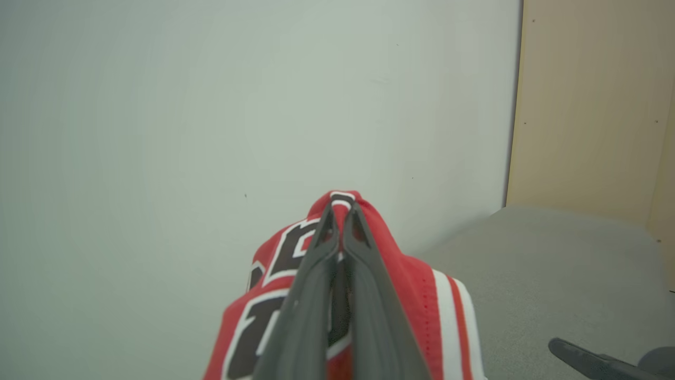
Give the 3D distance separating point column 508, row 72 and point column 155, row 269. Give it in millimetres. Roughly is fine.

A straight line from point column 508, row 72 to point column 155, row 269 would be 1569 mm long.

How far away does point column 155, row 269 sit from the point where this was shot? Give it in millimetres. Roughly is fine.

The z-distance from the camera to point column 155, row 269 is 444 mm.

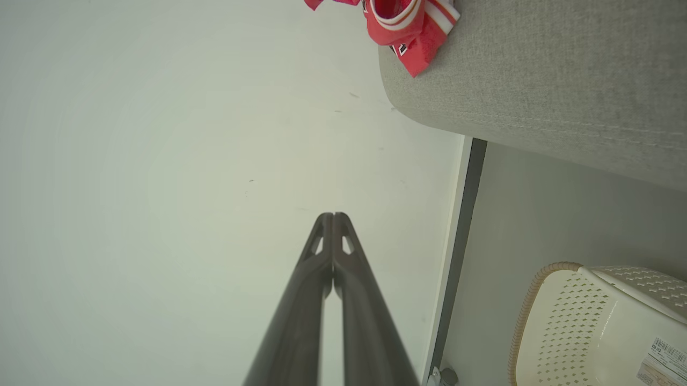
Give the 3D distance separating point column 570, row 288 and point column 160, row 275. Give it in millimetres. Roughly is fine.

A straight line from point column 570, row 288 to point column 160, row 275 would be 890 mm long.

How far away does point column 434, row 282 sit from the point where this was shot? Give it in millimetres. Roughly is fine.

The z-distance from the camera to point column 434, row 282 is 848 mm.

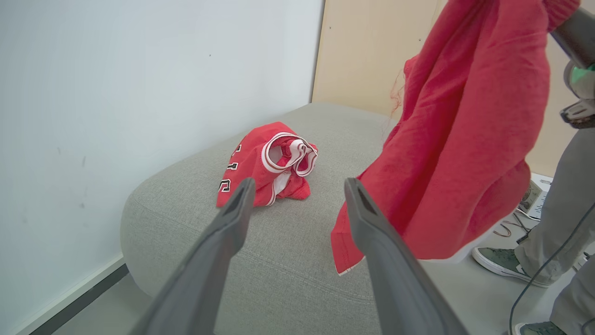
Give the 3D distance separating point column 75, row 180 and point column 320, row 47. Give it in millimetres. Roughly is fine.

A straight line from point column 75, row 180 to point column 320, row 47 would be 1283 mm long.

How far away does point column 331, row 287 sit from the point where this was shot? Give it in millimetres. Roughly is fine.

The z-distance from the camera to point column 331, row 287 is 318 mm.

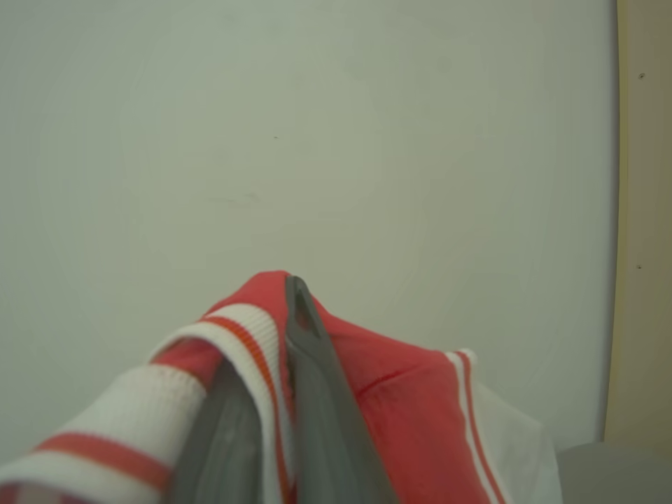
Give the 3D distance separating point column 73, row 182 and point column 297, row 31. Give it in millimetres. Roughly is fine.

A straight line from point column 73, row 182 to point column 297, row 31 would be 345 mm long.

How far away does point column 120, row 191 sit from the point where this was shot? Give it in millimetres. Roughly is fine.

The z-distance from the camera to point column 120, row 191 is 402 mm.

